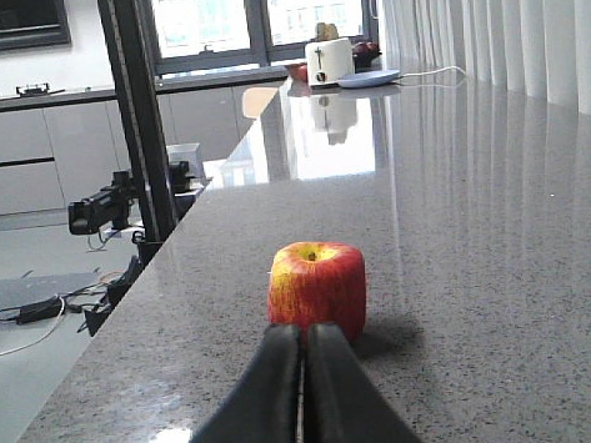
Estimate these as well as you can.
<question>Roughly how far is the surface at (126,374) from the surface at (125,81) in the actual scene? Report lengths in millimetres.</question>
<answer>1845 millimetres or so.</answer>
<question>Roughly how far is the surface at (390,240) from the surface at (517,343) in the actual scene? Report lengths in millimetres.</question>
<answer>229 millimetres or so.</answer>
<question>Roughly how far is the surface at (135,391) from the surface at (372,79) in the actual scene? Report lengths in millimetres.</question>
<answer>1867 millimetres or so.</answer>
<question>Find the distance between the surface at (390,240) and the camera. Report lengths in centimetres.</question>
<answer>60.1 centimetres, roughly.</answer>
